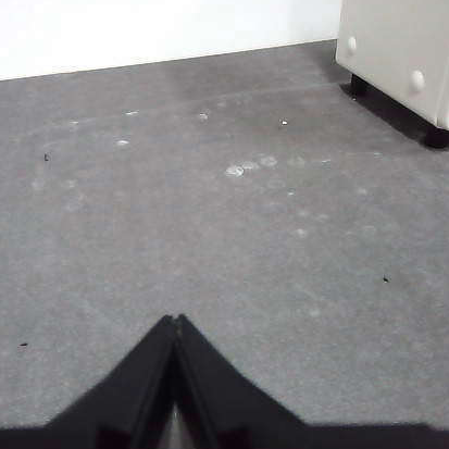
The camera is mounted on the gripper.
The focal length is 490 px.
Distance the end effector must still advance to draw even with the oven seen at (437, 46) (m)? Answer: 0.308 metres
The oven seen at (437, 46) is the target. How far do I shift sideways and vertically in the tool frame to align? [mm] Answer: 211 millimetres to the right, 72 millimetres up
